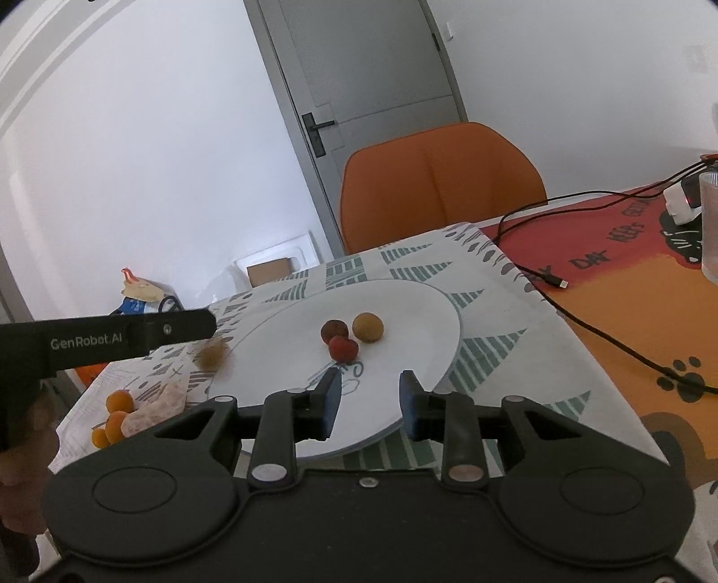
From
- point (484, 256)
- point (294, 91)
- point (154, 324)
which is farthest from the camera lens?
point (294, 91)

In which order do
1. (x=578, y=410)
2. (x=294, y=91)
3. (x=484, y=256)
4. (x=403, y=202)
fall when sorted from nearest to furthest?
1. (x=578, y=410)
2. (x=484, y=256)
3. (x=403, y=202)
4. (x=294, y=91)

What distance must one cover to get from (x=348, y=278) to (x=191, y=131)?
156.9 centimetres

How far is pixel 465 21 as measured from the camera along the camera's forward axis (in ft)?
3.27

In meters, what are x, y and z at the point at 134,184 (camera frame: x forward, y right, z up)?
(1.489, -1.337, 0.644)

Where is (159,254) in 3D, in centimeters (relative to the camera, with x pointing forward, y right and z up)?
(167.6, -123.1, 25.2)

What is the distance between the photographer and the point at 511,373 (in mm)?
211

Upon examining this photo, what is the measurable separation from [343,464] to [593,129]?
950mm

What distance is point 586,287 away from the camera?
27.4 cm

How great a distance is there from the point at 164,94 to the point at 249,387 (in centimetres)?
185.2

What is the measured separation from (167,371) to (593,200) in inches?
26.79

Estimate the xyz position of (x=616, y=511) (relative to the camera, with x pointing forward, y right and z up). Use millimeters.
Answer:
(37, 42, -37)

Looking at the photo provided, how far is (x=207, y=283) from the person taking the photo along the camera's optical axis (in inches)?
69.80

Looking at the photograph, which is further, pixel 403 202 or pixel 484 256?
pixel 403 202

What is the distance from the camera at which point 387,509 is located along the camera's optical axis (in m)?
0.05

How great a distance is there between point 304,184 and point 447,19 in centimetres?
110.4

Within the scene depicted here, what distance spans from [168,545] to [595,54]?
95.8 centimetres

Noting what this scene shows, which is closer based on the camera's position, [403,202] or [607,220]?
[607,220]

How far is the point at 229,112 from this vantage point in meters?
1.40

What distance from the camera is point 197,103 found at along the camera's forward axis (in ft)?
4.45

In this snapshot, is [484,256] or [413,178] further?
[413,178]

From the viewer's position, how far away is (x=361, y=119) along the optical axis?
1.47m

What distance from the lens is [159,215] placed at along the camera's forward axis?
62.48 inches
